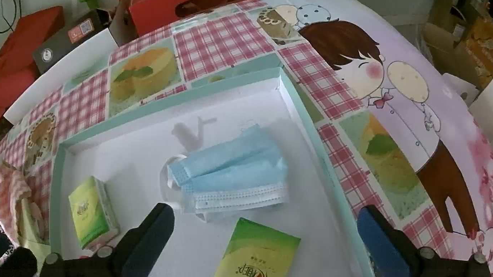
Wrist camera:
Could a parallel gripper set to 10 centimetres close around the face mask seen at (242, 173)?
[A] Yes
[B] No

A

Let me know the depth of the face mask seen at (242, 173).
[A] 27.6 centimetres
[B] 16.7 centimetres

B

